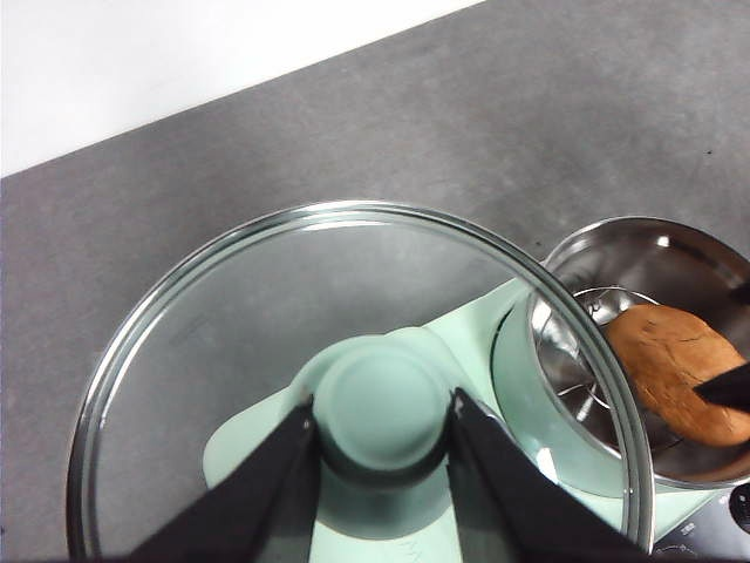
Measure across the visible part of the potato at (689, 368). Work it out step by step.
True size ~ 5.8 cm
Edges: (652, 412), (719, 334)
Apparent size = sqrt((719 - 652)**2 + (412 - 334)**2) = 103 px
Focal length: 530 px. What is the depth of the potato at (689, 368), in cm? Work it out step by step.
Depth = focal length * true size / apparent size = 530 * 5.8 / 103 = 29.8 cm
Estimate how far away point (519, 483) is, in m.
0.08
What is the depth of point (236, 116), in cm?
52.3
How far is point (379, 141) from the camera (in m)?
0.52
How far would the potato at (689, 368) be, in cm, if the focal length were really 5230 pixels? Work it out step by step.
Depth = focal length * true size / apparent size = 5230 * 5.8 / 103 = 294.5 cm
